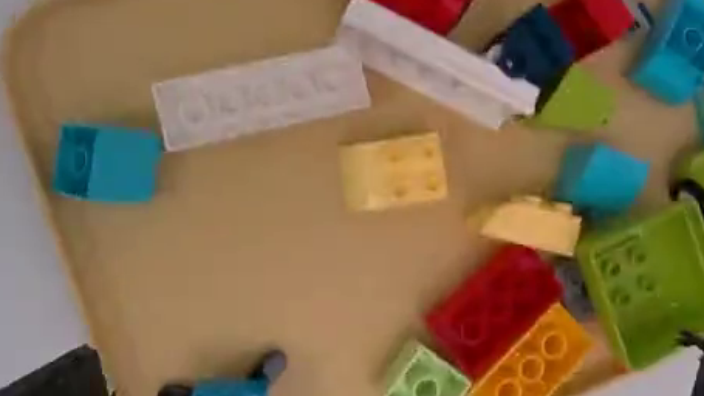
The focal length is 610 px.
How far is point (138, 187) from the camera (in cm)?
26.7
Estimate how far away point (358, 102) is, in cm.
29.4
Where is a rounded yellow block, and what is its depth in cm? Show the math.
Position in the image: (528, 225)
Endpoints: (485, 211), (578, 234)
Apparent size = √((578 - 485)² + (234 - 211)²) = 96 px
Physical size ≈ 4.7 cm
Distance = focal length × physical size / apparent size = 610 × 4.7 / 96 = 29.9 cm
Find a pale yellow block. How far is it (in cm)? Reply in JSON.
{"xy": [396, 172], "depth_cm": 28.7}
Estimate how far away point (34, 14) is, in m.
0.270
